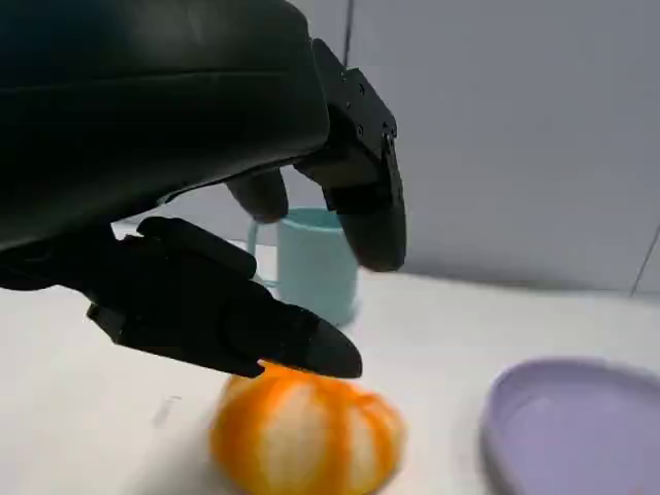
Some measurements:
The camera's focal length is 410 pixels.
**Question:** Depth to the spot at pixel <93, 360>, please. (in centimeters) A rough figure will do.
**Answer:** Close to 29 centimeters.

**Question:** What depth would a depth sensor at the camera report for the spot at pixel <184, 406> (centimeters)? A rough figure will do.
**Answer:** The spot at pixel <184, 406> sits about 25 centimeters away.

**Question:** depth from camera for the spot at pixel <477, 25>
(in centimeters) A rough figure will do.
**Answer:** I'd estimate 39 centimeters.

**Question:** For my depth test, please say which of the spot at pixel <350, 18> and the spot at pixel <112, 438> is the farther object.
**Answer:** Farther: the spot at pixel <350, 18>

